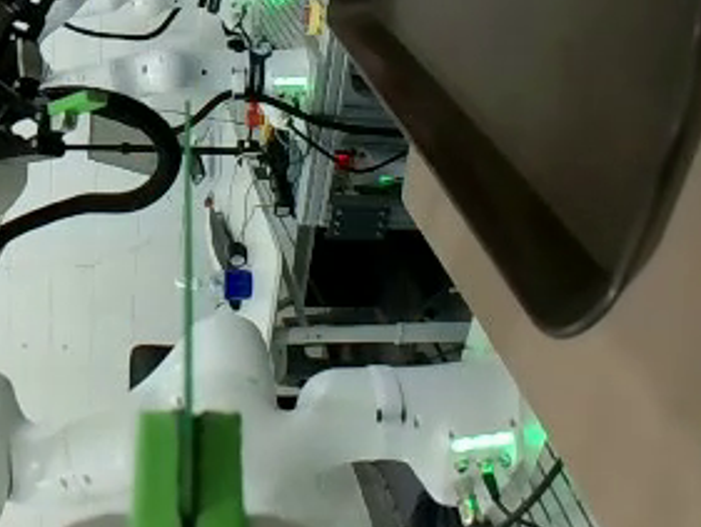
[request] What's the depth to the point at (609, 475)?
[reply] about 0.638 m
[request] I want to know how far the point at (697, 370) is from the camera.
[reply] about 0.547 m
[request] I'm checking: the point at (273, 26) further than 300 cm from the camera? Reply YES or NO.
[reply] NO
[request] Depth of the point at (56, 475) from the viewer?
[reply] about 0.987 m
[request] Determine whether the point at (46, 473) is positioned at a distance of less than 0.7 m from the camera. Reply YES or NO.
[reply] NO
